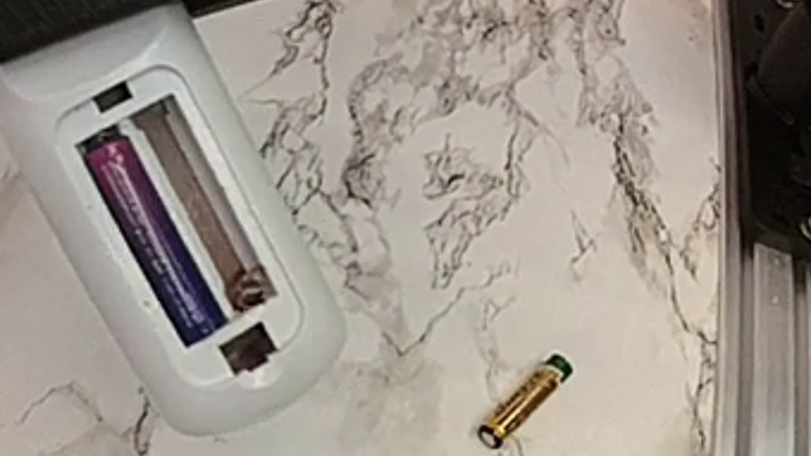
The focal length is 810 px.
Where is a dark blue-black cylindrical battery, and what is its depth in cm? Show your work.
Location: (115, 163)
Edge pixels: (101, 139), (206, 337)
Span in pixels = √((206 − 101)² + (337 − 139)²) = 224 px
Physical span ≈ 4.4 cm
Distance = focal length × physical span ÷ span in pixels = 810 × 4.4 ÷ 224 = 15.9 cm
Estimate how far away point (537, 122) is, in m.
0.36
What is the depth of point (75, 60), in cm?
14.2
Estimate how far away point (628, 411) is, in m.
0.29
